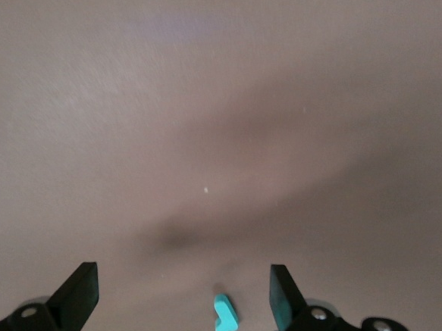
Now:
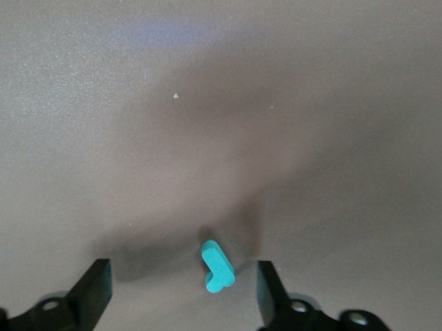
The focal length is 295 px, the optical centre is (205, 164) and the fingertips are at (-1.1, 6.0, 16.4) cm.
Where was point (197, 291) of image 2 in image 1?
out of view
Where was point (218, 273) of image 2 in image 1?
[225, 320]
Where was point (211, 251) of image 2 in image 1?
[221, 303]
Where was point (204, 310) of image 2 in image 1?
out of view
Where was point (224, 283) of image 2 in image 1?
[229, 329]
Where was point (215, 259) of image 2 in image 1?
[224, 309]
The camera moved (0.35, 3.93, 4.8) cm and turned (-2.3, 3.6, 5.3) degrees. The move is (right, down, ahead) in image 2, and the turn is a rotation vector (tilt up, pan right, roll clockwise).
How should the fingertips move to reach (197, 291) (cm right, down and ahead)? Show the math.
In image 1: out of view, so can't triangulate
Depth ≈ 16.1 cm
Right of the camera ≈ -0.5 cm
Down from the camera ≈ 7.1 cm
From the fingertips = (right, down, depth) - fingertips = (-0.5, 7.1, 16.1) - (-1.1, 6.0, 16.4) = (0.6, 1.1, -0.3) cm
Between the fingers? maybe
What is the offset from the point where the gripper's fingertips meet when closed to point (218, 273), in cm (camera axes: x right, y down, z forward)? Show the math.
In image 1: (225, 320)
Lens distortion: small, but the point shifts too little to triangulate reliably
Depth ≈ 15.0 cm
Right of the camera = (x - centre x) × depth / focal length = (218 - 205) × 15.0 / 295 = 0.7 cm
Down from the camera = (y - centre y) × depth / focal length = (273 - 164) × 15.0 / 295 = 5.5 cm
From the fingertips = (right, down, depth) - fingertips = (0.7, 5.5, 15.0) - (-1.1, 6.0, 16.4) = (1.8, -0.5, -1.4) cm
Between the fingers? yes
